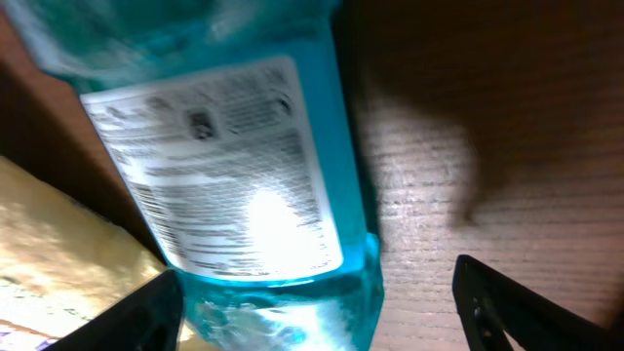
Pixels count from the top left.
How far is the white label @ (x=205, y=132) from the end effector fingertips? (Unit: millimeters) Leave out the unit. 57
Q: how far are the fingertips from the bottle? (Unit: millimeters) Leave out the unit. 67
